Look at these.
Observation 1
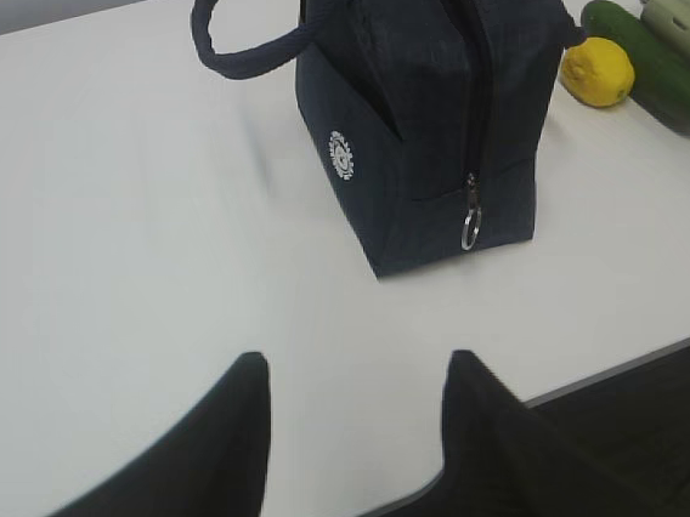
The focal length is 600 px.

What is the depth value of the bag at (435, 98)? 12.2in
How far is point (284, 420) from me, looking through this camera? 14.4in
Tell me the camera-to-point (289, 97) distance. 21.3in
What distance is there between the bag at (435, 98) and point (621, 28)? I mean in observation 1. 12.1in
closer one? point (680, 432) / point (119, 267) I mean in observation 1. point (119, 267)
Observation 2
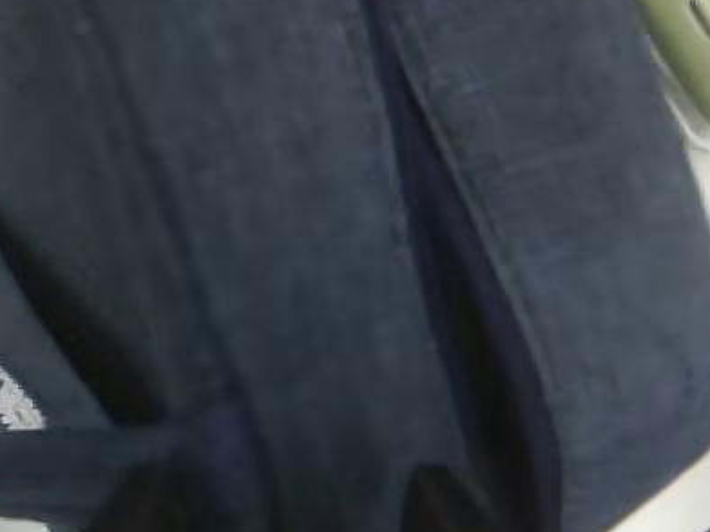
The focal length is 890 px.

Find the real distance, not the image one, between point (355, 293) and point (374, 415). 0.6in
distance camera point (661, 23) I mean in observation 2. 15.1in
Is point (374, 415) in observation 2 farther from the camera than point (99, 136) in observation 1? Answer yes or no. no
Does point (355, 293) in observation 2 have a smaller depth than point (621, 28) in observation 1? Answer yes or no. yes
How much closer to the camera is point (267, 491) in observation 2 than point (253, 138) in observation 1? 15.7in
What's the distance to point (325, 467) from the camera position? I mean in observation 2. 4.6in
